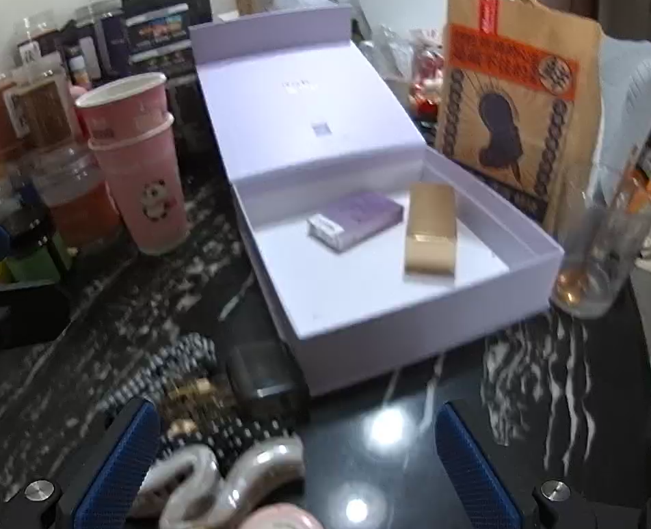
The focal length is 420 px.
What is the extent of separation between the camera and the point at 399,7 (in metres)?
0.967

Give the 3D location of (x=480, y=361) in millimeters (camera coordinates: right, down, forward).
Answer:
(115, 70, 289)

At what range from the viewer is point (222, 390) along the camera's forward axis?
0.255 meters

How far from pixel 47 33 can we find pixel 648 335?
1.766 meters

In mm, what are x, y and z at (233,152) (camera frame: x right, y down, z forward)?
(-95, -118, 422)

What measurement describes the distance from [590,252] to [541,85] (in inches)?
6.08

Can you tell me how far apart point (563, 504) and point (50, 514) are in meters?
0.106

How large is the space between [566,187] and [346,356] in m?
0.208

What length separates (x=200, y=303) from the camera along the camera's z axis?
355 millimetres

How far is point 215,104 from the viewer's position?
1.495 ft

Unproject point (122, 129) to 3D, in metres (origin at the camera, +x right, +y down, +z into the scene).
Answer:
(-0.174, -0.120, 0.323)

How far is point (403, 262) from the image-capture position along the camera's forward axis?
0.379m

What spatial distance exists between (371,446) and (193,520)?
4.60 inches

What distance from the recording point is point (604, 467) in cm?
20.8

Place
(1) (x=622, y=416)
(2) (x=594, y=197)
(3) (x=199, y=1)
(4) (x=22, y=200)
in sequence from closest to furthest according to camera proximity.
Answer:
(1) (x=622, y=416) < (2) (x=594, y=197) < (4) (x=22, y=200) < (3) (x=199, y=1)

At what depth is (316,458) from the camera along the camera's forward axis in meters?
0.239

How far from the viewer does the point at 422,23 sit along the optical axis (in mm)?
977

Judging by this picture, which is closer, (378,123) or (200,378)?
(200,378)

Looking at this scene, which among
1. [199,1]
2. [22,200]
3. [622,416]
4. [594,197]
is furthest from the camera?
[199,1]

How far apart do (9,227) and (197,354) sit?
10.67 inches

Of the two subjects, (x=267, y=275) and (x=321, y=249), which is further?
(x=321, y=249)

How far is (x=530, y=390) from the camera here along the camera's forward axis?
0.866 feet

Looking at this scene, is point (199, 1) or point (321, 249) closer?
point (321, 249)
